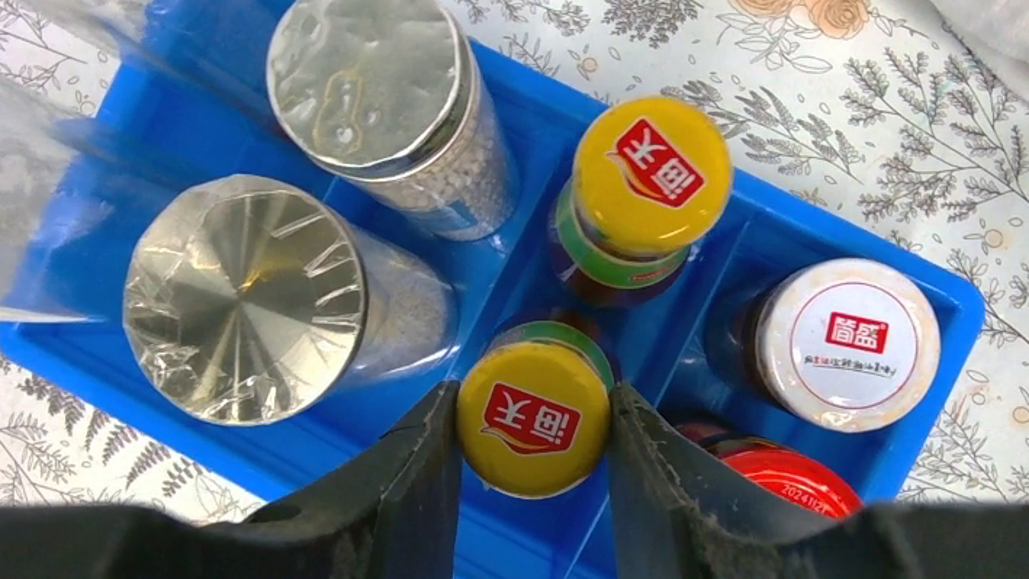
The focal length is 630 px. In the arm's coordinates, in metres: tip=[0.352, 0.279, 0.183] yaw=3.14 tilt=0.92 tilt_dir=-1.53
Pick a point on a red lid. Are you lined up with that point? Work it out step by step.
Red lid: pixel (787, 472)
Going straight down, the gripper lands at: (535, 393)
Error right in the picture ≈ 0.071 m
Error up in the picture ≈ -0.027 m
Picture right, in the arm's axes = (cos(yaw), sin(yaw)) = (cos(3.14), sin(3.14)) = (-1.000, 0.002)
Picture up, in the arm's axes = (-sin(yaw), cos(yaw)) = (-0.002, -1.000)
Move = error right × picture right + error up × picture up = 0.071 × (-1.000, 0.002) + (-0.027) × (-0.002, -1.000) = (-0.071, 0.027) m
Goal = tip + move = (0.352, 0.279) + (-0.071, 0.027) = (0.281, 0.306) m
Distance to move = √((-0.071)² + 0.027²) = 0.076 m
Lined up (within 0.02 m)? 0.076 ≥ 0.02, so no
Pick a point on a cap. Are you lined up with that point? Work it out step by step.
Cap: pixel (534, 399)
Going straight down, the gripper lands at: (535, 393)
Error right in the picture ≈ 0.002 m
Error up in the picture ≈ 0.000 m
Picture right, in the arm's axes = (cos(yaw), sin(yaw)) = (cos(3.14), sin(3.14)) = (-1.000, 0.002)
Picture up, in the arm's axes = (-sin(yaw), cos(yaw)) = (-0.002, -1.000)
Move = error right × picture right + error up × picture up = 0.002 × (-1.000, 0.002) + 0.000 × (-0.002, -1.000) = (-0.002, 0.000) m
Goal = tip + move = (0.352, 0.279) + (-0.002, 0.000) = (0.350, 0.279) m
Distance to move = √((-0.002)² + 0.000²) = 0.002 m
Lined up (within 0.02 m)? 0.002 < 0.02, so yes
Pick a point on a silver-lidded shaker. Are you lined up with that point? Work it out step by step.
Silver-lidded shaker: pixel (282, 308)
Going straight down, the gripper lands at: (535, 393)
Error right in the picture ≈ -0.069 m
Error up in the picture ≈ 0.022 m
Picture right, in the arm's axes = (cos(yaw), sin(yaw)) = (cos(3.14), sin(3.14)) = (-1.000, 0.002)
Picture up, in the arm's axes = (-sin(yaw), cos(yaw)) = (-0.002, -1.000)
Move = error right × picture right + error up × picture up = -0.069 × (-1.000, 0.002) + 0.022 × (-0.002, -1.000) = (0.069, -0.022) m
Goal = tip + move = (0.352, 0.279) + (0.069, -0.022) = (0.421, 0.257) m
Distance to move = √(0.069² + (-0.022)²) = 0.072 m
Lined up (within 0.02 m)? 0.072 ≥ 0.02, so no
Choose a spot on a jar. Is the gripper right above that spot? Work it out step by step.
Jar: pixel (376, 87)
Going straight down, the gripper lands at: (535, 393)
Error right in the picture ≈ -0.044 m
Error up in the picture ≈ 0.083 m
Picture right, in the arm's axes = (cos(yaw), sin(yaw)) = (cos(3.14), sin(3.14)) = (-1.000, 0.002)
Picture up, in the arm's axes = (-sin(yaw), cos(yaw)) = (-0.002, -1.000)
Move = error right × picture right + error up × picture up = -0.044 × (-1.000, 0.002) + 0.083 × (-0.002, -1.000) = (0.044, -0.083) m
Goal = tip + move = (0.352, 0.279) + (0.044, -0.083) = (0.396, 0.196) m
Distance to move = √(0.044² + (-0.083)²) = 0.094 m
Lined up (within 0.02 m)? 0.094 ≥ 0.02, so no
